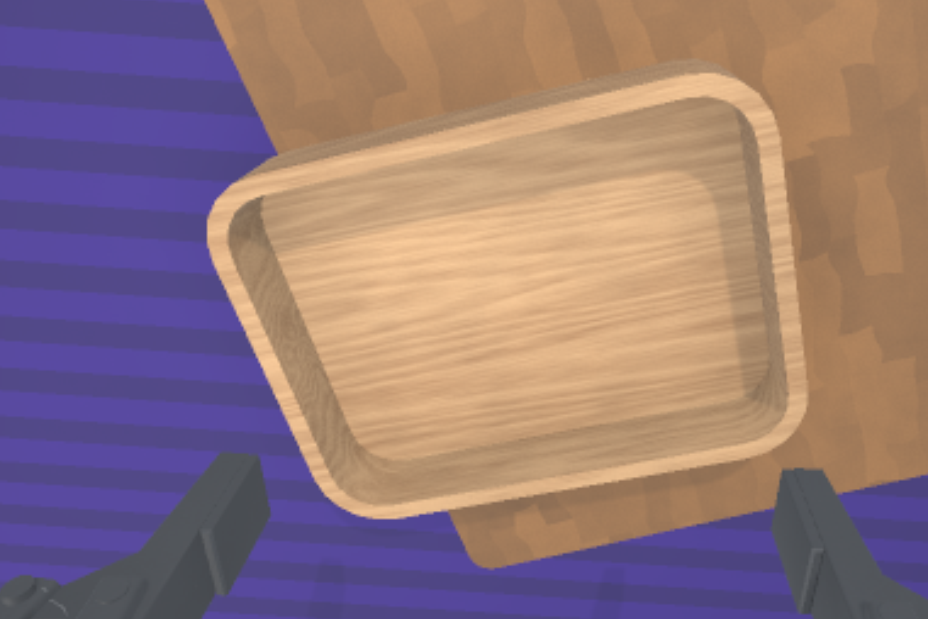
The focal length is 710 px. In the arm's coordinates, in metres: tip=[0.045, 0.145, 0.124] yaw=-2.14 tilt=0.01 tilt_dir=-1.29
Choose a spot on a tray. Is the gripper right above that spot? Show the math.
Tray: pixel (524, 291)
Where the gripper would land: (541, 260)
Gap right in the image ≈ -0.005 m
Gap up in the image ≈ -0.012 m
Image right, in the arm's axes = (cos(yaw), sin(yaw)) = (cos(-2.14), sin(-2.14)) = (-0.539, -0.842)
Image up, in the arm's axes = (-sin(yaw), cos(yaw)) = (0.842, -0.539)
Move = gap right · image right + gap up · image up = -0.005 · (-0.539, -0.842) + (-0.012) · (0.842, -0.539) = (-0.007, 0.011) m
New position = tip + move = (0.045, 0.145) + (-0.007, 0.011) = (0.038, 0.156) m
Length of the move = √((-0.007)² + 0.011²) = 0.013 m
Lined up (within 0.02 m)? 0.013 < 0.02, so yes
